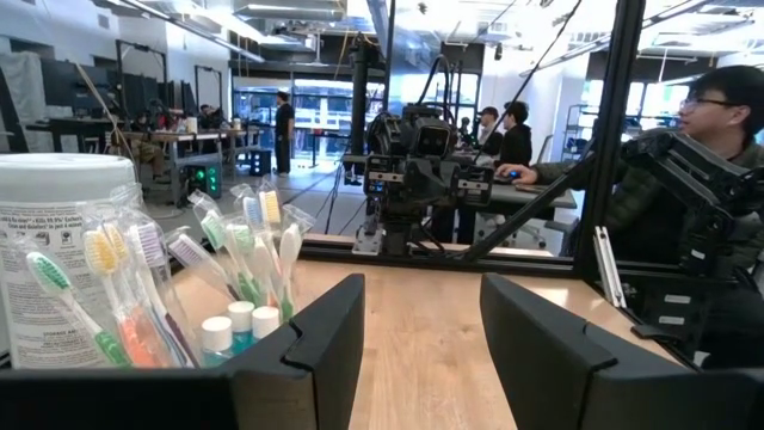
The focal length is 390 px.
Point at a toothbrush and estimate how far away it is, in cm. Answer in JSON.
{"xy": [51, 278], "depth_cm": 25.8}
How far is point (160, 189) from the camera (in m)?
4.42
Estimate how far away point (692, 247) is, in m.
0.73
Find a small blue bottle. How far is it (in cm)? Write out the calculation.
Pixel: (216, 326)
Edge pixels: (202, 341), (232, 341)
Span in the image = 232 − 202 = 30 px
True span ≈ 2.2 cm
Distance = focal length × true span ÷ span in the image = 390 × 2.2 ÷ 30 = 28.6 cm
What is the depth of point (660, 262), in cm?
83.4
